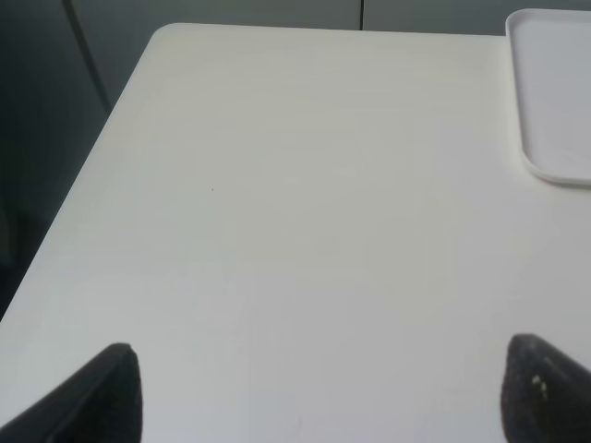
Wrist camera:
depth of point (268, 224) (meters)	0.466
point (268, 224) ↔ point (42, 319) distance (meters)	0.184
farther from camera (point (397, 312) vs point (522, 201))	point (522, 201)
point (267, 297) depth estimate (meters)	0.420
